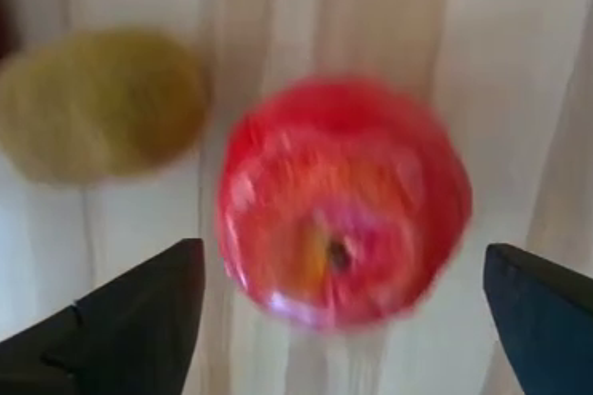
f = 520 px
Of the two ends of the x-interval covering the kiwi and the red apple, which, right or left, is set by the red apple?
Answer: right
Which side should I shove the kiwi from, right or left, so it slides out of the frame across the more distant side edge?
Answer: left
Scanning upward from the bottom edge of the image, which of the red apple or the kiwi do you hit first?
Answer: the red apple
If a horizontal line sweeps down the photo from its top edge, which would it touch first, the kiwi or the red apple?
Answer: the kiwi
